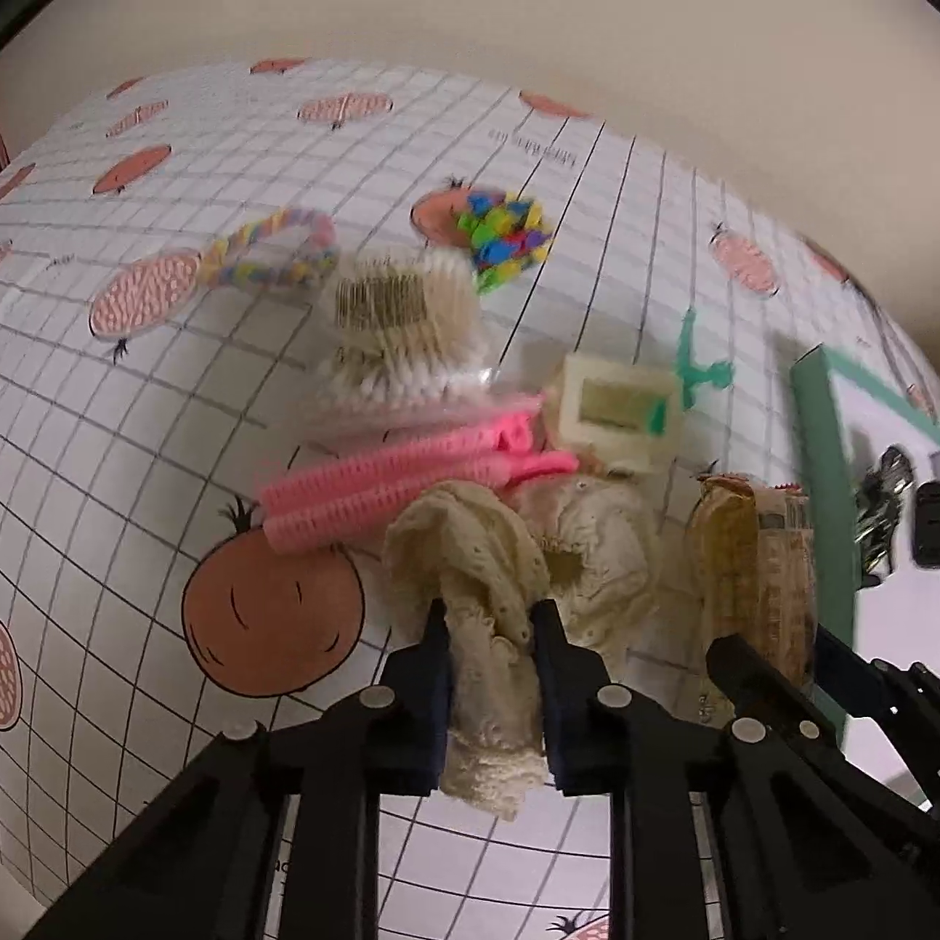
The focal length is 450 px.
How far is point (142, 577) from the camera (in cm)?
13.3
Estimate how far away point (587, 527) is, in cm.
13.7
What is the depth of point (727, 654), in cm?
12.1
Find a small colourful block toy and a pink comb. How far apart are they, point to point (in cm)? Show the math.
Small colourful block toy: at (508, 231), depth ≈ 17.0 cm
Pink comb: at (335, 519), depth ≈ 13.4 cm
Difference across the image ≈ 13.6 cm
Depth difference = 17.0 - 13.4 = 3.6 cm
Distance = √(difference across the image² + depth difference²) = √(13.6² + 3.6²) = 14.1 cm
